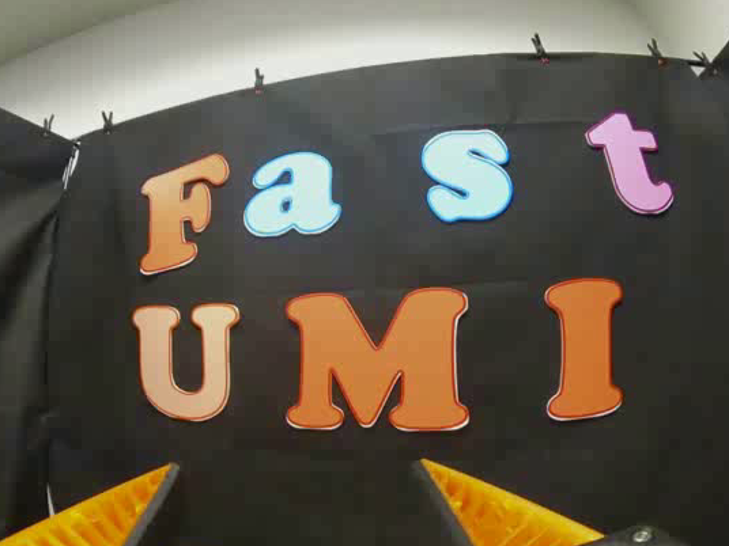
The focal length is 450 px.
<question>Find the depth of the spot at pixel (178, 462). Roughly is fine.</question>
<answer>92 centimetres</answer>
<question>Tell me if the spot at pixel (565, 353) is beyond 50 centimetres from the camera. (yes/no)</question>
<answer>yes</answer>
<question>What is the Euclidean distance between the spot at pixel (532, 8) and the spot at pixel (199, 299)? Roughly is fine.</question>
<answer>186 centimetres</answer>
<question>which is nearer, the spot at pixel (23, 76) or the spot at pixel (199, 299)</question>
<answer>the spot at pixel (199, 299)</answer>
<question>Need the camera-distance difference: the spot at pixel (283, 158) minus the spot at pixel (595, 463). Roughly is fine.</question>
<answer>33 centimetres</answer>
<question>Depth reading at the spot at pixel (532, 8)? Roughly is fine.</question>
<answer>150 centimetres</answer>
